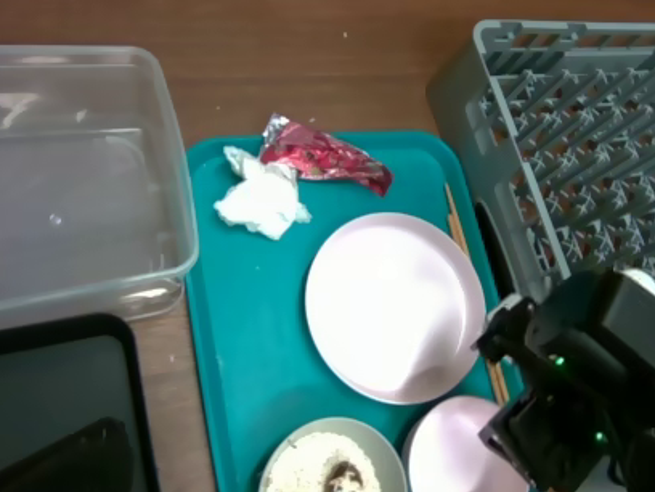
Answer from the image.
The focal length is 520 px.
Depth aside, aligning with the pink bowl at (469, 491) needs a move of 7.9 cm to the right and 32.4 cm down.
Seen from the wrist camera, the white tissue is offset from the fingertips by 11.3 cm to the left.
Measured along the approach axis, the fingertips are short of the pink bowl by 26.4 cm.
